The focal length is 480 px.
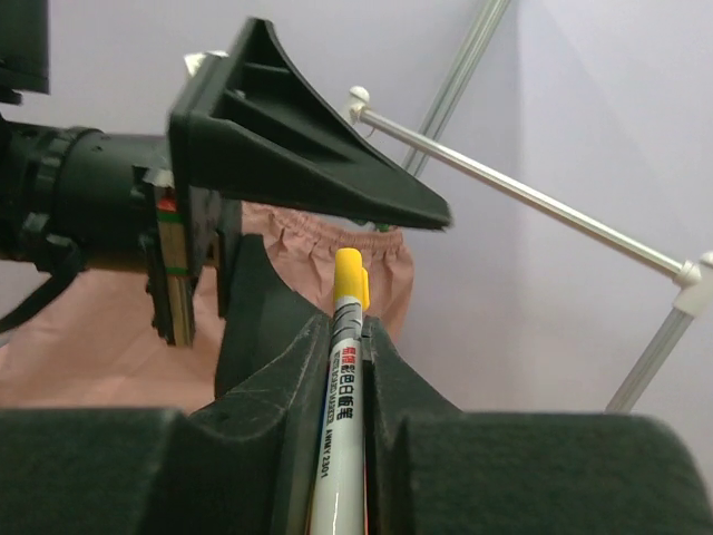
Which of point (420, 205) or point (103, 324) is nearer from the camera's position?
point (420, 205)

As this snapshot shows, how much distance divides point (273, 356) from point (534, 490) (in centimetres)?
18.8

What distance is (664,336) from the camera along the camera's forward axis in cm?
45.3

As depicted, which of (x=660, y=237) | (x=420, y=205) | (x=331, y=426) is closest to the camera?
(x=331, y=426)

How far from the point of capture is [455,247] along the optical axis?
84.8 cm

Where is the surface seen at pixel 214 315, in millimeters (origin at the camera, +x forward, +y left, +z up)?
(666, 196, -67)

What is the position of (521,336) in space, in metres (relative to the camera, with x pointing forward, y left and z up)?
(0.755, -0.263, -0.109)

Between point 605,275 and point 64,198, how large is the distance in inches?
27.58

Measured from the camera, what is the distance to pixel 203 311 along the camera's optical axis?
2.176ft

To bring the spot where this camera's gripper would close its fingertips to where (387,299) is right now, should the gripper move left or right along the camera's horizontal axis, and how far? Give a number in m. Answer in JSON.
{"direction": "right", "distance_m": 0.052}

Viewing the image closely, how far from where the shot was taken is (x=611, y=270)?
687 mm

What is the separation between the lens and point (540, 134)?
77.2cm

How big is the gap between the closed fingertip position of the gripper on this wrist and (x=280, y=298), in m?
0.094

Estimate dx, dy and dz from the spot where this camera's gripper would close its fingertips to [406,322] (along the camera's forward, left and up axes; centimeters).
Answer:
(74.2, -9.6, -8.4)

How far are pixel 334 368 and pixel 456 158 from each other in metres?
0.502

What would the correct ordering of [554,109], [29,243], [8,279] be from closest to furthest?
1. [29,243]
2. [8,279]
3. [554,109]

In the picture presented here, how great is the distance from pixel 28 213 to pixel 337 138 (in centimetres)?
11.4

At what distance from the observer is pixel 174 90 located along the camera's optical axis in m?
0.587

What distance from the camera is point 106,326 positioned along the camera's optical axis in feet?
2.027

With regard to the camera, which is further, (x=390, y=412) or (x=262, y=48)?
(x=262, y=48)

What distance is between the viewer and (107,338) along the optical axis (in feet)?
2.058

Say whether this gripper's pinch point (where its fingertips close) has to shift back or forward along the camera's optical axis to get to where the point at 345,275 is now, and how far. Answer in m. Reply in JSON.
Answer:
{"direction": "forward", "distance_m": 0.030}

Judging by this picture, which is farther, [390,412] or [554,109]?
[554,109]

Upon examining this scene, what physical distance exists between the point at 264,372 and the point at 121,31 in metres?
0.565

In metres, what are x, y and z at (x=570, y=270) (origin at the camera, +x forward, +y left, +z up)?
(0.722, -0.328, -0.004)

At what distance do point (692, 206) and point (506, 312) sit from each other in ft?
0.979

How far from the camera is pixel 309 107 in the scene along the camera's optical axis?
16.9 cm
